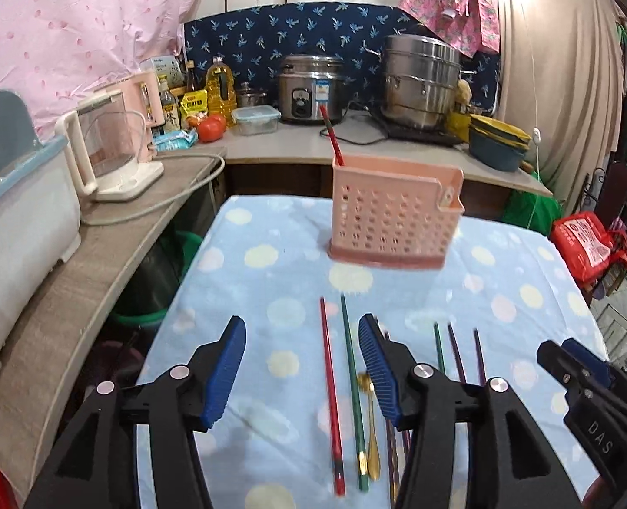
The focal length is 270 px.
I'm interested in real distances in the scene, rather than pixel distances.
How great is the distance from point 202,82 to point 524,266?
1367 mm

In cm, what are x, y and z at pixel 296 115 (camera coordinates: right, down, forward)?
(-5.5, -48.5, 84.0)

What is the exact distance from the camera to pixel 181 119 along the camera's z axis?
818 mm

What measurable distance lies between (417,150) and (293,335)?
698mm

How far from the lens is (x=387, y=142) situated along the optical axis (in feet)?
2.537

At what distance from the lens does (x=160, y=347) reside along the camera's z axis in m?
0.284

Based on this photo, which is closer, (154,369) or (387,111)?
(154,369)

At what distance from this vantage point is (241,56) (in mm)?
927

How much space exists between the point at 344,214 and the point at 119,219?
0.373 meters

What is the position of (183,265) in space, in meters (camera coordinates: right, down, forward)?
(-0.372, 0.034, 0.705)

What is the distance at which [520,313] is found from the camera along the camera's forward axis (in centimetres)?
31.3

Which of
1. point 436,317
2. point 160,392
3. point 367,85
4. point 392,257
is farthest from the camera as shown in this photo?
point 367,85

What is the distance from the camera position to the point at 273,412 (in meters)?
0.232

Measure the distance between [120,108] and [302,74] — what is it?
23.40 inches

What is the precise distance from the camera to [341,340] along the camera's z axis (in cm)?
30.0

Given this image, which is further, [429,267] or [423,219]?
[429,267]

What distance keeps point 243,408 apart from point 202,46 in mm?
1357

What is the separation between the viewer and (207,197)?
2.287 ft

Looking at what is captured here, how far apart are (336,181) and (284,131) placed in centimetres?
60.3

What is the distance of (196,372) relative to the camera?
0.075 metres

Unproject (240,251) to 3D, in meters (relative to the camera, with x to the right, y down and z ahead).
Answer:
(-0.116, -0.005, 0.418)

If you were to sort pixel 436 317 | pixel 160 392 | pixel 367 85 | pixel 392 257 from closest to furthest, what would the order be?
pixel 160 392 < pixel 436 317 < pixel 392 257 < pixel 367 85

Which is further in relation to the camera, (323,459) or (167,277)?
(167,277)
